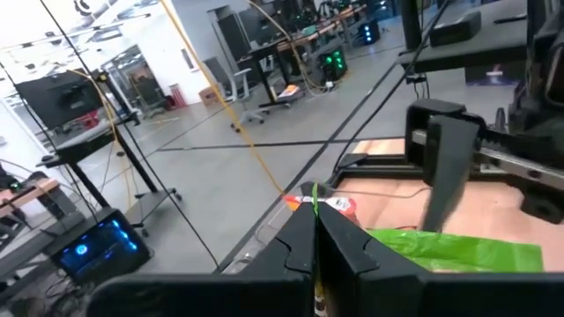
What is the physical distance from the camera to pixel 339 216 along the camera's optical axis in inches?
3.57

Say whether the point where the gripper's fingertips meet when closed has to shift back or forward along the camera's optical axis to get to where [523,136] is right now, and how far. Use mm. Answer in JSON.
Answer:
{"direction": "forward", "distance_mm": 63}

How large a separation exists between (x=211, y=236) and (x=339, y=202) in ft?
6.381

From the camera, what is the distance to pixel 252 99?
491.8cm

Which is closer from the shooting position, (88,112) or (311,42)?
(88,112)

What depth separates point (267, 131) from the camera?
3.786 meters

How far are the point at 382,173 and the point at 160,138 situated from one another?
5443 mm

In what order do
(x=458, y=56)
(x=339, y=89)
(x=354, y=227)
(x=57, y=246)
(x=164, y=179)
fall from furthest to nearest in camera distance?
(x=339, y=89) > (x=164, y=179) > (x=57, y=246) > (x=458, y=56) > (x=354, y=227)

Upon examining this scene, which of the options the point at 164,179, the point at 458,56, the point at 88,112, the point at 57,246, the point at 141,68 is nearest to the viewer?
the point at 458,56

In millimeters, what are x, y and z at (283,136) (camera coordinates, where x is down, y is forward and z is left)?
(-292, 3427, 12)

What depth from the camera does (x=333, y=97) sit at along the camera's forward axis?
4026 mm

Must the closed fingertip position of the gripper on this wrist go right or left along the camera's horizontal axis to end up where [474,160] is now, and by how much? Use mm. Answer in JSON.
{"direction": "right", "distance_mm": 117}

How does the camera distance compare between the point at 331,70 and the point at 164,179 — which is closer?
the point at 164,179

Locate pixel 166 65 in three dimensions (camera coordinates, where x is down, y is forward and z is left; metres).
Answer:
(-2.082, 6.171, 2.551)

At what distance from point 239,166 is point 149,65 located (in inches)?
166.06

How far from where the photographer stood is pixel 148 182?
3061 millimetres

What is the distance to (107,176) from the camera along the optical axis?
3.980 metres

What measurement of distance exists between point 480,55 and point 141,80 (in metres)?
6.446

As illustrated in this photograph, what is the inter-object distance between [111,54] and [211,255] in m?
5.360

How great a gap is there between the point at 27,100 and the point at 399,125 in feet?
9.545

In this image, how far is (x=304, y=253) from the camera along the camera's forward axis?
67 millimetres

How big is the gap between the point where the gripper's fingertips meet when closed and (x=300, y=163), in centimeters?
260.2

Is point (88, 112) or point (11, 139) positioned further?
point (11, 139)

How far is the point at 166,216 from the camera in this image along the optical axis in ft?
9.050

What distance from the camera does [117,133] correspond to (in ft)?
8.159

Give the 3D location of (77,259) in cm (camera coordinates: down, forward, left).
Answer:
(67.4, 193.8, 142.3)

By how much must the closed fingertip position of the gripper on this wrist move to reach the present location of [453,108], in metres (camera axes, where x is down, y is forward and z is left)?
(-0.054, 0.080, -0.103)
